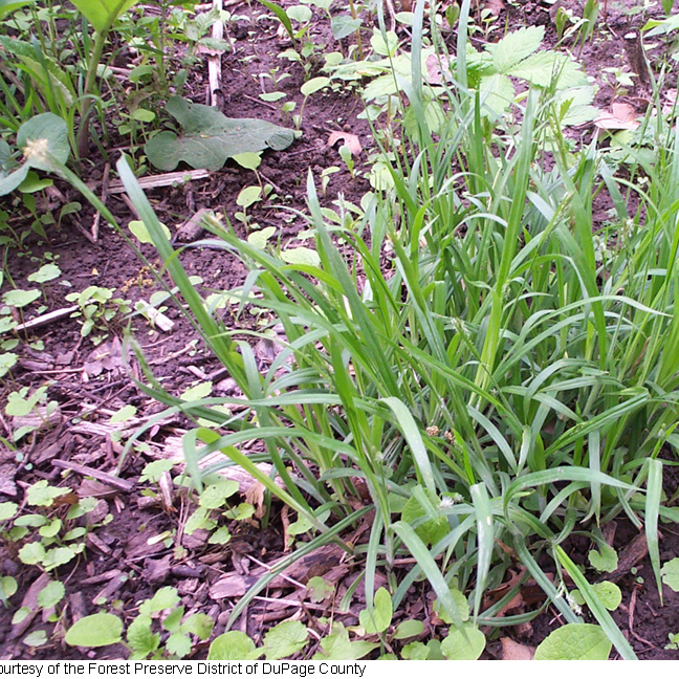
the broad green leaf located at <211, 137> depth - 78 centimetres
camera depth of the thin stick located at <95, 475> - 55 centimetres
the plant stem located at <89, 91> depth from viewpoint - 73 centimetres
the twig located at <161, 180> vs the round green leaf located at <575, 643> farther - the twig
the broad green leaf located at <211, 137> tip-to-tip length - 15 centimetres
